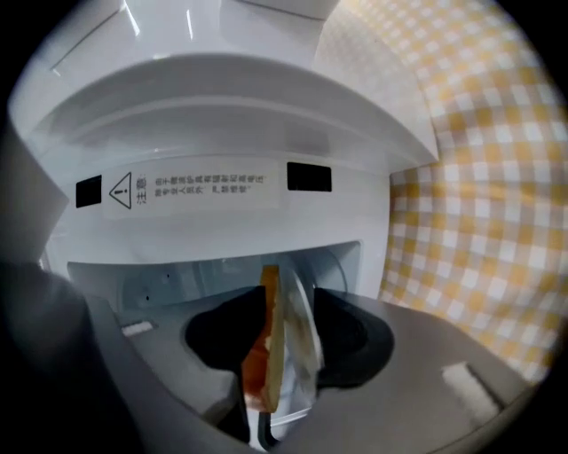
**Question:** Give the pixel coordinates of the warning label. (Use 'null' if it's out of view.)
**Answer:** column 185, row 188

